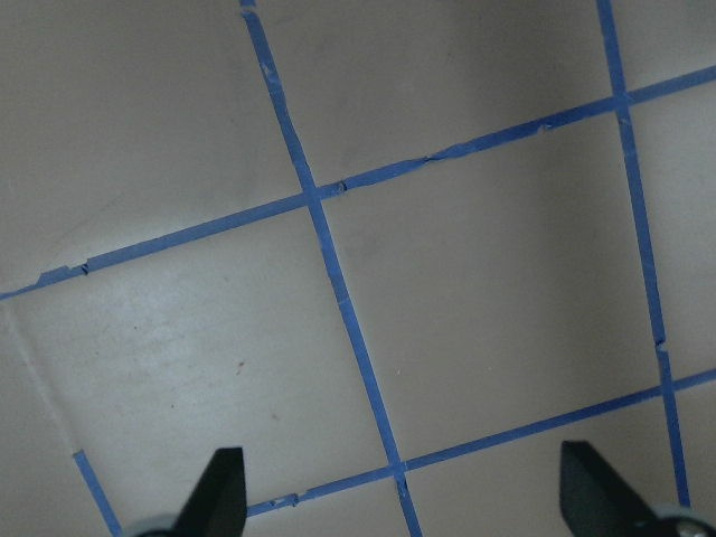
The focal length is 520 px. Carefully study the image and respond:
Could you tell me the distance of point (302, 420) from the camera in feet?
1.412

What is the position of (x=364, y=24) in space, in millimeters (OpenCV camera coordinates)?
(3, -169, 357)

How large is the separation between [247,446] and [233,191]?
8.33 inches

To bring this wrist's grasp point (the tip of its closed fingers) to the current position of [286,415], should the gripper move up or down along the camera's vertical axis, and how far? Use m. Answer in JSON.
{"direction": "down", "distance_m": 0.062}

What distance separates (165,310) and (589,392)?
0.353 m

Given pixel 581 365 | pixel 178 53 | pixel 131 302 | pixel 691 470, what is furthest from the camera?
pixel 691 470

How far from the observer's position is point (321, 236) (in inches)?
15.48

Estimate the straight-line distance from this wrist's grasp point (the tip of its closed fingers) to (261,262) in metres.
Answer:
0.259

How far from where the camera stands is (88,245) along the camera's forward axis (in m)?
0.386

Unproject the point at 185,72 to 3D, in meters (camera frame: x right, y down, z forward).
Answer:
(-0.120, -0.137, 0.359)

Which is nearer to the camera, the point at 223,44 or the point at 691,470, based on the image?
the point at 223,44

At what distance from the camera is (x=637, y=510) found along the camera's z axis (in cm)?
11.0

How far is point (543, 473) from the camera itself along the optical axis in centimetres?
45.6

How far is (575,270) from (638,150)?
0.329ft

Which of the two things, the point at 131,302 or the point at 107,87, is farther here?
the point at 131,302

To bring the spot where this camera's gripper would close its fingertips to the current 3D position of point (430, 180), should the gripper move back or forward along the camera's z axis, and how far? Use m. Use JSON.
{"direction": "forward", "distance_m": 0.227}

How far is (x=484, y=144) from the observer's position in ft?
1.255

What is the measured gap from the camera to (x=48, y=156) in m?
0.368

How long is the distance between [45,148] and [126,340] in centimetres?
15.2

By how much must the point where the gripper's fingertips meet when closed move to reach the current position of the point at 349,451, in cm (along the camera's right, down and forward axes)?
(-2.1, 9.5, 27.9)

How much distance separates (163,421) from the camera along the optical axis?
16.68 inches

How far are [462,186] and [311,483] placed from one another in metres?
0.278

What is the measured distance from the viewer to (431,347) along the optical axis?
1.379 feet

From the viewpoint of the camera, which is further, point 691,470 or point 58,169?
point 691,470

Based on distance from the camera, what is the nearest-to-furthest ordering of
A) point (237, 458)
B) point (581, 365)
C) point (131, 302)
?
point (237, 458) → point (131, 302) → point (581, 365)

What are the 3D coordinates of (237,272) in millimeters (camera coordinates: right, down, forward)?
(-93, 1, 397)

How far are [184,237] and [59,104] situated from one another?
0.123m
